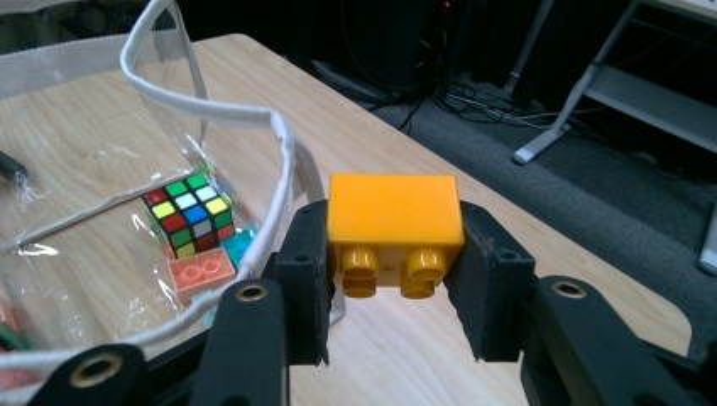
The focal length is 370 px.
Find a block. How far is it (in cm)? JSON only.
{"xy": [394, 222], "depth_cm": 8.2}
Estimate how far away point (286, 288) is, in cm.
7.1
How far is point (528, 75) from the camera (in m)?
1.952
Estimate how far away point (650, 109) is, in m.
1.551
